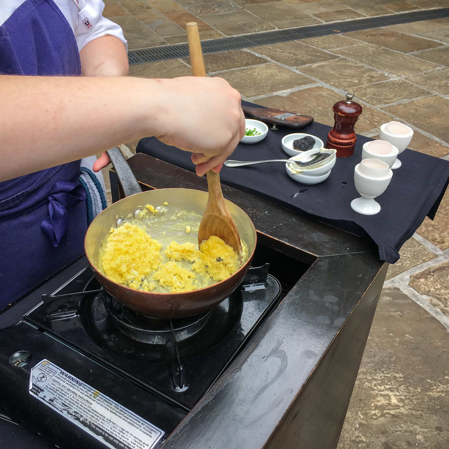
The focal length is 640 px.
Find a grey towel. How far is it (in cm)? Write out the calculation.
Location: (93, 188)
Edges: (87, 157), (96, 215)
Size in pixels = √((96 − 87)² + (215 − 157)²) = 59 px
Real size ≈ 9.4 cm
Depth = focal length × real size ÷ size in pixels = 640 × 9.4 ÷ 59 = 102.0 cm
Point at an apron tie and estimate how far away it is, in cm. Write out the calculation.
Location: (59, 208)
Edges: (50, 239), (71, 182)
Size in pixels = √((71 − 50)² + (239 − 182)²) = 61 px
Real size ≈ 9.0 cm
Depth = focal length × real size ÷ size in pixels = 640 × 9.0 ÷ 61 = 94.4 cm
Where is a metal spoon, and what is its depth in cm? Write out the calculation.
Location: (301, 164)
Edges: (225, 164), (333, 155)
Size in pixels = √((333 − 225)² + (164 − 155)²) = 108 px
Real size ≈ 18.0 cm
Depth = focal length × real size ÷ size in pixels = 640 × 18.0 ÷ 108 = 106.7 cm
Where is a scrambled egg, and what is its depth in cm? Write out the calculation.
Location: (150, 266)
Edges: (102, 255), (238, 267)
Size in pixels = √((238 − 102)² + (267 − 255)²) = 137 px
Real size ≈ 18.3 cm
Depth = focal length × real size ÷ size in pixels = 640 × 18.3 ÷ 137 = 85.5 cm
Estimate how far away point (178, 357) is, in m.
0.78
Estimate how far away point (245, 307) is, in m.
0.86
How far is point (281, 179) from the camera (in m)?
1.07
